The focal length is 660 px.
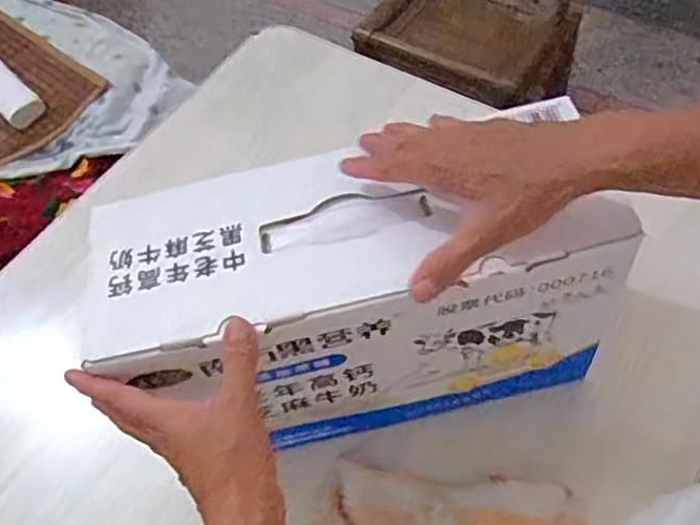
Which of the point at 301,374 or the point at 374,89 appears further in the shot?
the point at 374,89

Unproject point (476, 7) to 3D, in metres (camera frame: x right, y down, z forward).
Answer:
(0.261, -0.523, 1.353)

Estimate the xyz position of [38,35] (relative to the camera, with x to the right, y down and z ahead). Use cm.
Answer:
(-62.9, -45.9, 133.5)

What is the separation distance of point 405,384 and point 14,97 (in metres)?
1.063

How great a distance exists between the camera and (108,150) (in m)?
1.139

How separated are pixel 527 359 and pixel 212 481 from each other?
0.898ft

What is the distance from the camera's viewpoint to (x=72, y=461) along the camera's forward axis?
62.5 cm

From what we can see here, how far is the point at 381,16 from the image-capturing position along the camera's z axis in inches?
54.74

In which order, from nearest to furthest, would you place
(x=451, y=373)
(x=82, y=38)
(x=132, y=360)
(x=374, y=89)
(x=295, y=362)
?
(x=132, y=360) < (x=295, y=362) < (x=451, y=373) < (x=374, y=89) < (x=82, y=38)

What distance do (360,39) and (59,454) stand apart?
104.6cm

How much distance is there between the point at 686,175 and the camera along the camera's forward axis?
34.3 cm

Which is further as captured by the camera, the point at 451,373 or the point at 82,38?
the point at 82,38

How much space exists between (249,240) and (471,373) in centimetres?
20.2

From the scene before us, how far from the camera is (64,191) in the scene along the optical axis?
1.081 m

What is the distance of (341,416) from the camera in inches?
20.95

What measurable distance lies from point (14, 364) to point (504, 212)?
0.565 metres

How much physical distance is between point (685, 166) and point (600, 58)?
137.4 centimetres

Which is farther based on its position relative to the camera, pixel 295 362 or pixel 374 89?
pixel 374 89

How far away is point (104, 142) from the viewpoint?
1139mm

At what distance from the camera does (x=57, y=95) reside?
1.231 metres

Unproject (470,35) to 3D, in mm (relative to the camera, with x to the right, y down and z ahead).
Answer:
(254, -478, 1386)

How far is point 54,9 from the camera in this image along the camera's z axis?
4.599ft

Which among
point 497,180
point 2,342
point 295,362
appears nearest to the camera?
point 497,180
